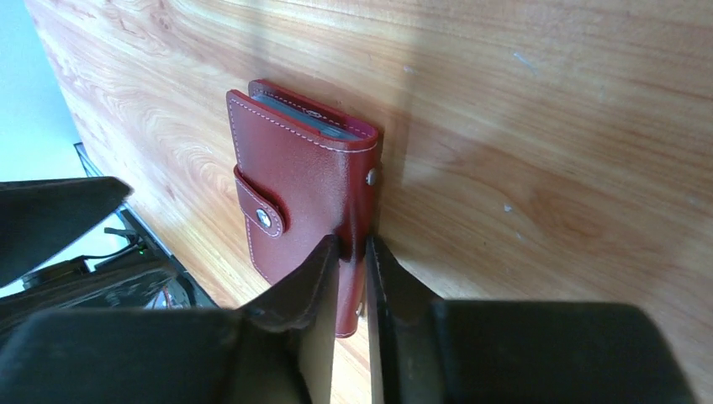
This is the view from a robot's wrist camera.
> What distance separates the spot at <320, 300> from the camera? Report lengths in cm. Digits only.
8.2
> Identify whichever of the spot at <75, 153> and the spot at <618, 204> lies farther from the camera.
spot at <75, 153>
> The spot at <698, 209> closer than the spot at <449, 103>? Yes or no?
yes
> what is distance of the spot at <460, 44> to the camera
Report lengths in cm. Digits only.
9.4
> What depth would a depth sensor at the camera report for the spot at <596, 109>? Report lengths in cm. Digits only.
7.8
